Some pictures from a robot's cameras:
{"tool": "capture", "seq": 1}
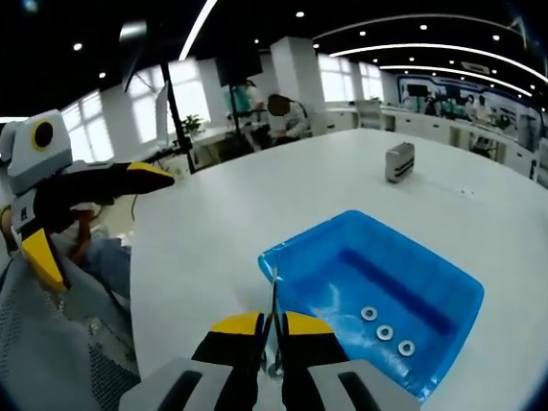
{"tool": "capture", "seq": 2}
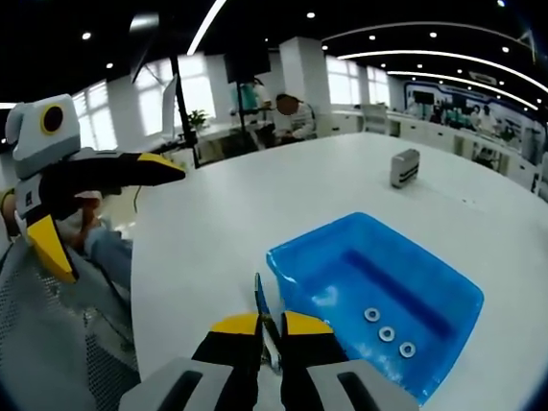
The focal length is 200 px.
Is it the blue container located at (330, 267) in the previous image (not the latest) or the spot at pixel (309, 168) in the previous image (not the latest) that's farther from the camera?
the spot at pixel (309, 168) in the previous image (not the latest)
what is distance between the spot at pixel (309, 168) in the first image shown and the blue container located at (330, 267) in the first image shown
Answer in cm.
~34.2 cm
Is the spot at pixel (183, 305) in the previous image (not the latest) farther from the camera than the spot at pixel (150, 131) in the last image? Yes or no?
no
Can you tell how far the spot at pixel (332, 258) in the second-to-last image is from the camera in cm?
~21.0 cm
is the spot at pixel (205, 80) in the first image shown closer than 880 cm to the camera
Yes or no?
yes
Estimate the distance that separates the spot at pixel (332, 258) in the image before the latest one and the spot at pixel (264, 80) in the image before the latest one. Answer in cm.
~486.8 cm
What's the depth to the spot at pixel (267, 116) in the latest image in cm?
~197.3 cm
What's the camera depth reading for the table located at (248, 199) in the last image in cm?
~39.1 cm
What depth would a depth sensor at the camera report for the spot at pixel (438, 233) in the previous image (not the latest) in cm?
~21.5 cm
